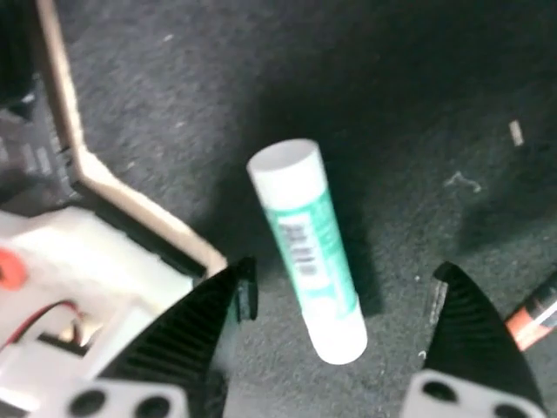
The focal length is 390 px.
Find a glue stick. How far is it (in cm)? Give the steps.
Location: (309, 244)
Endpoints: (284, 263), (342, 241)
Size in the image = √((342 - 284)² + (263 - 241)²) = 62 px
True size ≈ 2.0 cm
Distance from the camera = focal length · true size / size in the image = 390 · 2.0 / 62 = 12.6 cm
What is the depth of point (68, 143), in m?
0.132
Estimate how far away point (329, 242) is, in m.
0.121
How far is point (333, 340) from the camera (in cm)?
14.1
